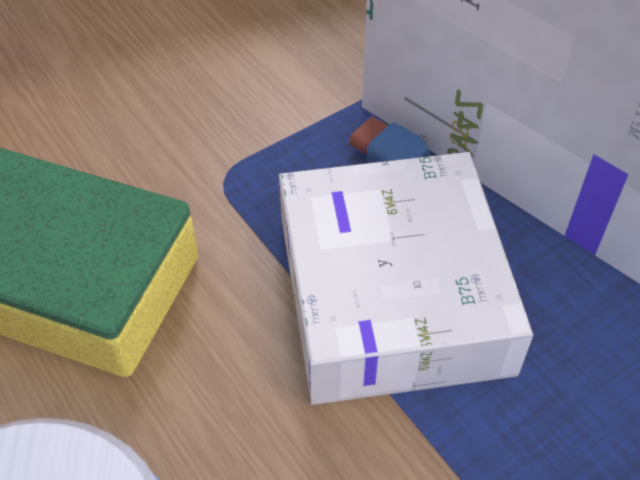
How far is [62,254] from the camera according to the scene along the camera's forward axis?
28.5 centimetres

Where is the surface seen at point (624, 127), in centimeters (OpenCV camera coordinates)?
(9.6, -3.5, 27.5)

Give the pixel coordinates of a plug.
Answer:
[387, 142]

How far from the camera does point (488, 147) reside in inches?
12.85

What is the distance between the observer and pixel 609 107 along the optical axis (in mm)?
274

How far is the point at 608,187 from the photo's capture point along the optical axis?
295 millimetres

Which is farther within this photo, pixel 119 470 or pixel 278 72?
pixel 278 72

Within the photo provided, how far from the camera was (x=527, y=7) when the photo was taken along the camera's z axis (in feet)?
0.896

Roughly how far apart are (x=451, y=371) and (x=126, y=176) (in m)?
0.152

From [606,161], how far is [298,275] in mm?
108

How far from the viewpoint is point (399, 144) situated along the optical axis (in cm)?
33.9

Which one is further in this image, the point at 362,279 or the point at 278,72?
the point at 278,72

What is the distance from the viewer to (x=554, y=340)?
0.300 metres

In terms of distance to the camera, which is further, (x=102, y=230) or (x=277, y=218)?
(x=277, y=218)

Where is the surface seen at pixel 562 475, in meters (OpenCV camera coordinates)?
(0.075, 0.073, 0.270)

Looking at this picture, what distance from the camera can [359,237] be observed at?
0.292 m

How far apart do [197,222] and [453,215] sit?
3.88 inches

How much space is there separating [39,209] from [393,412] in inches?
5.39
